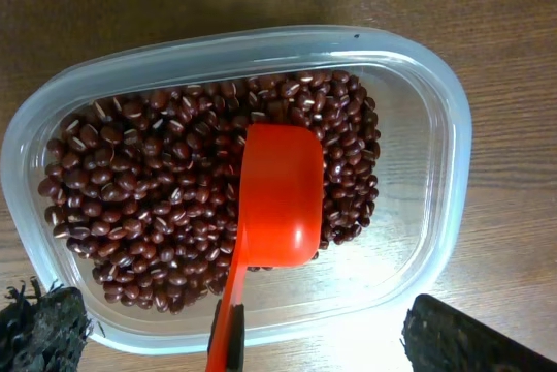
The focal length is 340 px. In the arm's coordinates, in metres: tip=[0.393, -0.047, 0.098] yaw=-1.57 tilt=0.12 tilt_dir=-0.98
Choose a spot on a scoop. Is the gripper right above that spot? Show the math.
Scoop: at (277, 242)
Going straight down, the gripper lands at: (242, 250)
Error right in the image ≈ 0.013 m
Error up in the image ≈ 0.004 m
Image right, in the arm's axes = (cos(yaw), sin(yaw)) = (cos(-1.57), sin(-1.57)) = (0.001, -1.000)
Image up, in the arm's axes = (-sin(yaw), cos(yaw)) = (1.000, 0.001)
Move = error right × image right + error up × image up = 0.013 × (0.001, -1.000) + 0.004 × (1.000, 0.001) = (0.004, -0.013) m
New position = tip + move = (0.393, -0.047) + (0.004, -0.013) = (0.397, -0.060) m
Distance to move = √(0.004² + (-0.013)²) = 0.014 m
Lined up (within 0.02 m)? 0.014 < 0.02, so yes
